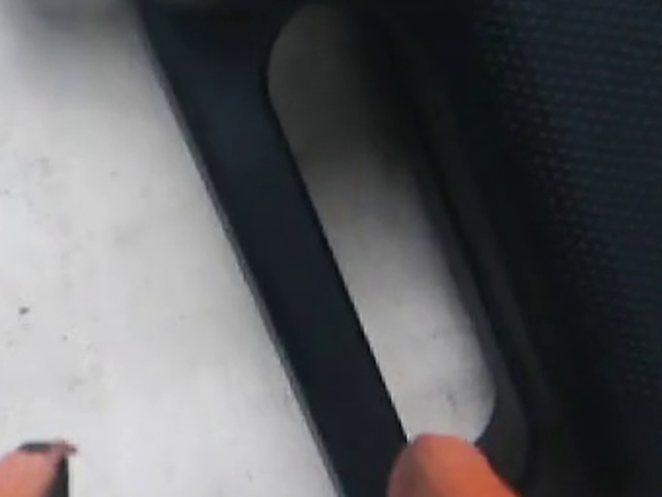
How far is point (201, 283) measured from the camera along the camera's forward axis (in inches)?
7.50

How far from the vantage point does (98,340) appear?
7.41 inches

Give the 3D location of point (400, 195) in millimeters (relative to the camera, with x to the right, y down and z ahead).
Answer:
(14, -10, 191)

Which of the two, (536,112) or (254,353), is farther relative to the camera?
(254,353)

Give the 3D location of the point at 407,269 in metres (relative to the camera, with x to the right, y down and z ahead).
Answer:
(0.015, 0.004, 0.194)

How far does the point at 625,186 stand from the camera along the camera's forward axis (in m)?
0.144

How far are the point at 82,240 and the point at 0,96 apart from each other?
0.031 meters

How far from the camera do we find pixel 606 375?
0.499 ft

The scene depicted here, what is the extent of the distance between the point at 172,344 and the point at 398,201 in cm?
5.3

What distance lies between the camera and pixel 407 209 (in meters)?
0.192

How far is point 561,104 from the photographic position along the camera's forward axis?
0.456 feet

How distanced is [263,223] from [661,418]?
0.221ft

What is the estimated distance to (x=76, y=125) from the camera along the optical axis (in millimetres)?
181

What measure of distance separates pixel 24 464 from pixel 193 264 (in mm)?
89

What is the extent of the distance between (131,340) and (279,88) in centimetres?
5.8

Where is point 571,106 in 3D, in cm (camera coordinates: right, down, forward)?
(3.4, -2.0, 14.0)

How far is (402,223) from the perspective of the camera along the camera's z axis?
192mm

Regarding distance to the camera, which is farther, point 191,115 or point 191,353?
point 191,353

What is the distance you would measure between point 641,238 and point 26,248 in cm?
11.1

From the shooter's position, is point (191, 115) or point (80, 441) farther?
point (80, 441)

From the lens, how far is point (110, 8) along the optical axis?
179mm
